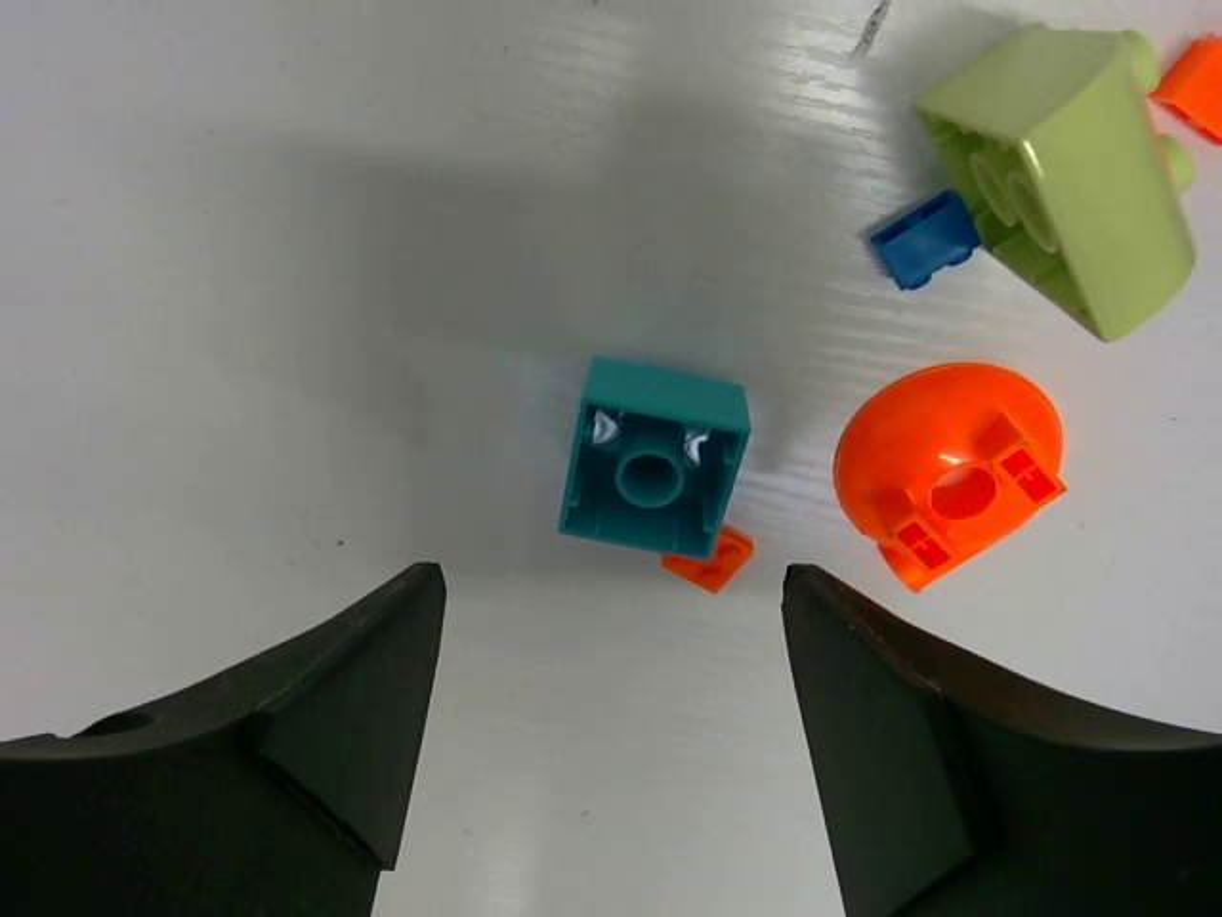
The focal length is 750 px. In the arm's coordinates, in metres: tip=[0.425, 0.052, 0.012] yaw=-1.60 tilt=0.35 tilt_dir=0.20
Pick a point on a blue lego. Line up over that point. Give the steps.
Blue lego: at (659, 444)
Where the gripper would land: (621, 503)
Offset right in the image ≈ 0.008 m
Offset up in the image ≈ 0.026 m
Image right, in the arm's axes = (cos(yaw), sin(yaw)) = (cos(-1.60), sin(-1.60)) = (-0.029, -1.000)
Image up, in the arm's axes = (-sin(yaw), cos(yaw)) = (1.000, -0.029)
Move = offset right × image right + offset up × image up = 0.008 × (-0.029, -1.000) + 0.026 × (1.000, -0.029) = (0.026, -0.009) m
New position = tip + move = (0.425, 0.052) + (0.026, -0.009) = (0.451, 0.043) m
Length of the move = √(0.026² + (-0.009)²) = 0.028 m
Already lined up (within 0.02 m)? 0.028 ≥ 0.02, so no
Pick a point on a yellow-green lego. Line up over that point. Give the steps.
Yellow-green lego: at (1066, 176)
Where the gripper would land: (621, 503)
Offset right in the image ≈ 0.058 m
Offset up in the image ≈ 0.079 m
Image right, in the arm's axes = (cos(yaw), sin(yaw)) = (cos(-1.60), sin(-1.60)) = (-0.029, -1.000)
Image up, in the arm's axes = (-sin(yaw), cos(yaw)) = (1.000, -0.029)
Move = offset right × image right + offset up × image up = 0.058 × (-0.029, -1.000) + 0.079 × (1.000, -0.029) = (0.077, -0.060) m
New position = tip + move = (0.425, 0.052) + (0.077, -0.060) = (0.502, -0.008) m
Length of the move = √(0.077² + (-0.060)²) = 0.098 m
Already lined up (within 0.02 m)? 0.098 ≥ 0.02, so no
